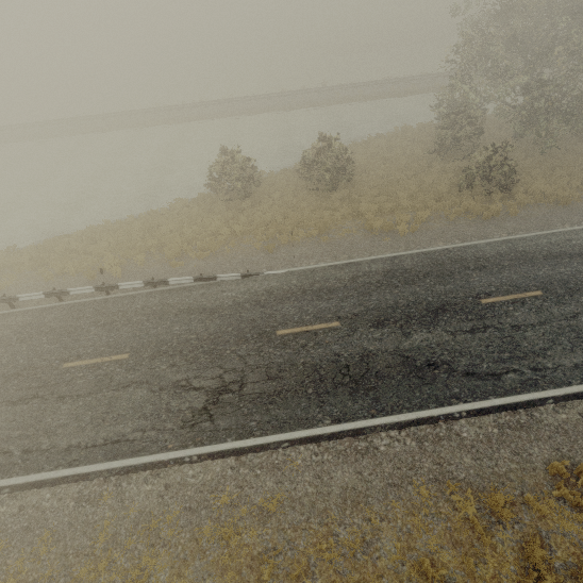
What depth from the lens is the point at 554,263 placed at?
1349 cm

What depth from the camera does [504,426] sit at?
9.20 m

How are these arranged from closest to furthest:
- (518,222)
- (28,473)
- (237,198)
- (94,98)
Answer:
(28,473) < (518,222) < (237,198) < (94,98)

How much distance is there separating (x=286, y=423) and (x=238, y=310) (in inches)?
194

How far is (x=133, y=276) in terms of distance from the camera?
15.7 m

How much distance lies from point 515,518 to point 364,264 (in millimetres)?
9466

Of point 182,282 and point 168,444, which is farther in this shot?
point 182,282

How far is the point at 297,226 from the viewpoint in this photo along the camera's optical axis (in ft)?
59.2

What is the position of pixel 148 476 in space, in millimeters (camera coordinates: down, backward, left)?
(4825, -8959, 3751)

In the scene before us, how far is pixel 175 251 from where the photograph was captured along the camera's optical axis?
53.5ft

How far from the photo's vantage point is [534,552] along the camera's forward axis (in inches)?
274

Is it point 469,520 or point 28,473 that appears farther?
point 28,473

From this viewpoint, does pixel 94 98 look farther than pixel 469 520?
Yes

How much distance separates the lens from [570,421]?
9155 mm

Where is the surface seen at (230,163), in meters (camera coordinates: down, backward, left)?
(-7.35, -19.33, 3.51)

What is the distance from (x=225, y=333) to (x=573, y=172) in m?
21.2

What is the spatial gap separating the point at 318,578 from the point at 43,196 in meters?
29.3

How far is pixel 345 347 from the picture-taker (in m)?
11.3

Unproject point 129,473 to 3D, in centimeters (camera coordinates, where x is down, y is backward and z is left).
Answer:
(481, -903, 429)

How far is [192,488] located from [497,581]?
692 cm

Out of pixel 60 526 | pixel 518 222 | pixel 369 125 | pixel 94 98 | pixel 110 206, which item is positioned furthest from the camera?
pixel 94 98

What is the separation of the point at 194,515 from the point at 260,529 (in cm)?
165

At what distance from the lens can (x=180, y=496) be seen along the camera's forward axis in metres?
8.57
